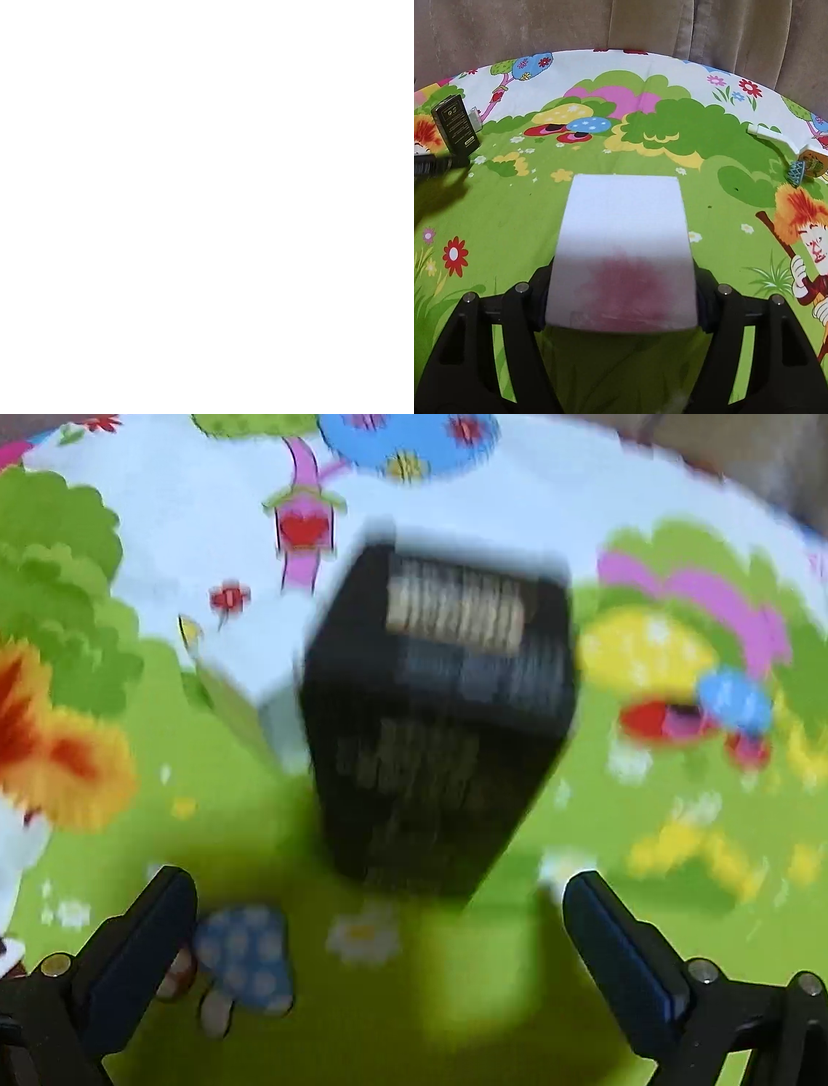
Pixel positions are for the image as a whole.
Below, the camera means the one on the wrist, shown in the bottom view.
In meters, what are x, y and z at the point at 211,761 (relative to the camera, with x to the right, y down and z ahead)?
(-0.068, 0.004, 0.139)

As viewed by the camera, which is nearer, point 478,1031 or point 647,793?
point 478,1031

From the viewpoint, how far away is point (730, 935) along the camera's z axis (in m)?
0.118

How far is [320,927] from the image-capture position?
0.372 ft

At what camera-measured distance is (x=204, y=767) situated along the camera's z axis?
5.43 inches

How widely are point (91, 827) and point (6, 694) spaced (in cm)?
5.9

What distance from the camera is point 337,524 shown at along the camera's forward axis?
0.192 m

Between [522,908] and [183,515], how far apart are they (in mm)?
218

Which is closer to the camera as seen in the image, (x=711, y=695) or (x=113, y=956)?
(x=113, y=956)

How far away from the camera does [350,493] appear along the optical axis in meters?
0.195

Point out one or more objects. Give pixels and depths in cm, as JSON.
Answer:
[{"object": "black box", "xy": [437, 719], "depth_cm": 5.6}]

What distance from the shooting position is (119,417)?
6.77 inches

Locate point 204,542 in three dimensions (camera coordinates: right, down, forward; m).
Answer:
(-0.095, -0.096, 0.174)

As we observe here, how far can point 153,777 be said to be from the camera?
0.133 meters

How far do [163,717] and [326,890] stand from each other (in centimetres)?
8.7

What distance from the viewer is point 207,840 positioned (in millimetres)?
124

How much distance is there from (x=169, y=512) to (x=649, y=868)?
0.251 metres

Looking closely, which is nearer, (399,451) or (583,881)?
(583,881)
